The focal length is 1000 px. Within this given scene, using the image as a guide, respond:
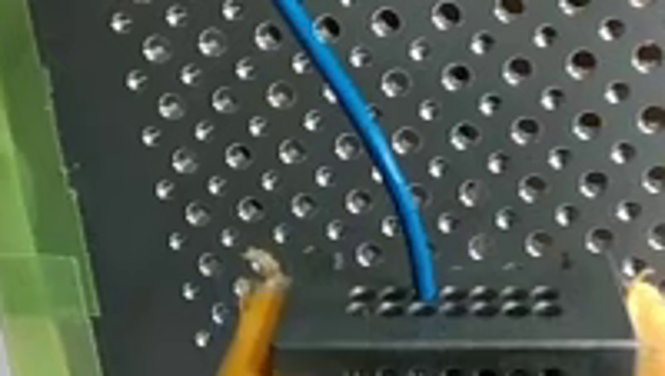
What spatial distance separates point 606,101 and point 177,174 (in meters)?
0.151

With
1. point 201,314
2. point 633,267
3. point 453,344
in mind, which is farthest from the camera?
point 201,314

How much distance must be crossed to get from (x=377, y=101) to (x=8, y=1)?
131mm

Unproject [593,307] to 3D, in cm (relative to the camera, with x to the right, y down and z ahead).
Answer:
(3.1, 1.4, 11.7)

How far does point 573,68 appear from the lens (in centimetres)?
31.0

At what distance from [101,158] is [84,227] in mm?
30

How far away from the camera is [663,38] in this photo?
0.296m

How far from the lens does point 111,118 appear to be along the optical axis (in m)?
0.360

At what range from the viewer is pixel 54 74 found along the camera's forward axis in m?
0.360

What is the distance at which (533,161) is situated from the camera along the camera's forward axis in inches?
12.66

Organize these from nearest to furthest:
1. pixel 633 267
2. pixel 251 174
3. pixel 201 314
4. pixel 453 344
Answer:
pixel 453 344, pixel 633 267, pixel 251 174, pixel 201 314

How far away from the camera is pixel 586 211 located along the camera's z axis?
12.70 inches

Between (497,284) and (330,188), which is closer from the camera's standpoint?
(497,284)

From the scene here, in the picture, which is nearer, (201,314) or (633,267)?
(633,267)

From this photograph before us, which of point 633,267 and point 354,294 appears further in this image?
point 633,267

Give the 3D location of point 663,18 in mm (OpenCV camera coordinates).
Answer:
(100, -51, 294)

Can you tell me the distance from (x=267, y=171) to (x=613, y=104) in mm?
120

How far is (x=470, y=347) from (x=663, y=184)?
0.224m

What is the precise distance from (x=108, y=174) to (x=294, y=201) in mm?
69

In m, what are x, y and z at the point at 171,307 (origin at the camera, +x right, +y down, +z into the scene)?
(-0.060, 0.045, 0.383)

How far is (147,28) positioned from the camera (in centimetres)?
34.3

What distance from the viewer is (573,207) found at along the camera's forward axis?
0.325 metres

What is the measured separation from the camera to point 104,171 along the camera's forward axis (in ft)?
1.209
